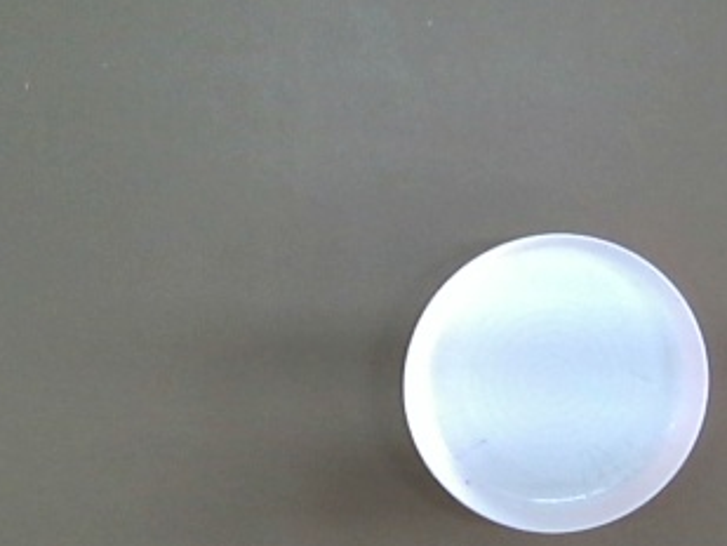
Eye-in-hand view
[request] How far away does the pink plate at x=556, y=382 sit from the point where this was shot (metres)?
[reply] Approximately 0.551 m.
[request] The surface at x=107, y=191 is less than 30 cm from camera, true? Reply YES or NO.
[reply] NO
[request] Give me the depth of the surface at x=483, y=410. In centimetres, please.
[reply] Estimated at 55.5 cm.
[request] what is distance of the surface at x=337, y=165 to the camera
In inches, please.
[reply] About 21.9 in from the camera.
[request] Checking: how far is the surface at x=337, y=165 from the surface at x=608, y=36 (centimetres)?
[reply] 17.9 cm
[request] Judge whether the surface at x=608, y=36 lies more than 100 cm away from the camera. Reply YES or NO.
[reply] NO
